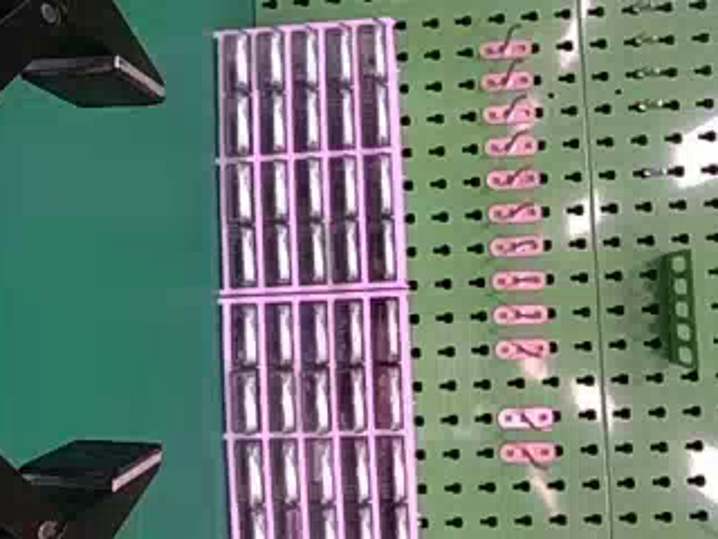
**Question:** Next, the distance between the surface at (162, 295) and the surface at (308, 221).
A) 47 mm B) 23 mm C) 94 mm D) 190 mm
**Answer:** D)

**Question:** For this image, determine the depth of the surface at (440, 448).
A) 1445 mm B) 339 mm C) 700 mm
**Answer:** C)

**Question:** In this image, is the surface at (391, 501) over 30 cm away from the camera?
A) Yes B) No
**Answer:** A)

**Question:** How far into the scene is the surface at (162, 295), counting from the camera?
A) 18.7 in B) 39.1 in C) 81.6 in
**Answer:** A)

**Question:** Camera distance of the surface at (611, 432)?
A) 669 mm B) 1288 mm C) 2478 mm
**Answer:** A)

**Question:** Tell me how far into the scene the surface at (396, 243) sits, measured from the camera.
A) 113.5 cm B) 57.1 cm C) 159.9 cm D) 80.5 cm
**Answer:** B)

